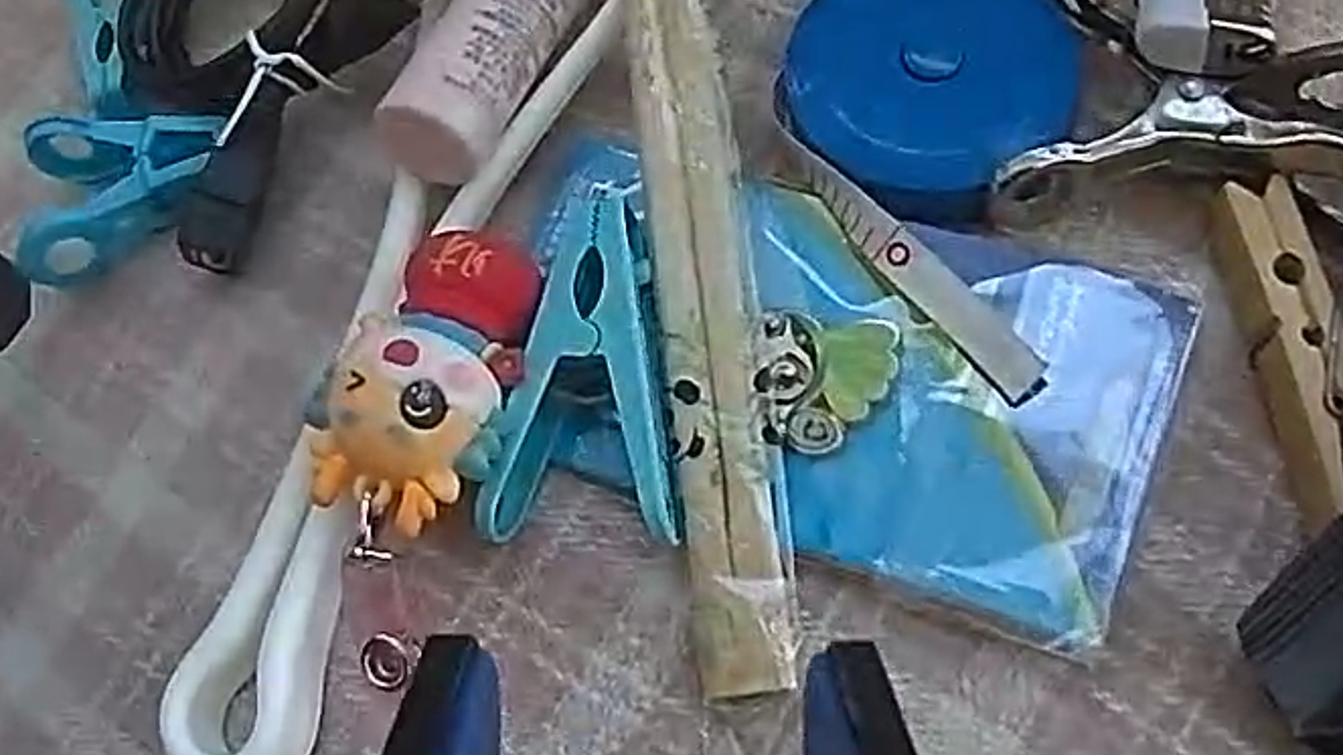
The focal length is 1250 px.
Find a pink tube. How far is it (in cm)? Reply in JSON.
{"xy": [485, 41], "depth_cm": 20.1}
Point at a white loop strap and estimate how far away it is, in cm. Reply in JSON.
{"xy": [321, 579], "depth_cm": 18.4}
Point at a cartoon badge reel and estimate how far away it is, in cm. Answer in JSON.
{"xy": [414, 393], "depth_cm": 17.4}
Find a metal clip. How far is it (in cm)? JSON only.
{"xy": [1242, 130], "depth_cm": 17.5}
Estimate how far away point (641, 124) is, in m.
0.197
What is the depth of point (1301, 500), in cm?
16.6
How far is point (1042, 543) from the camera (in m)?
0.166
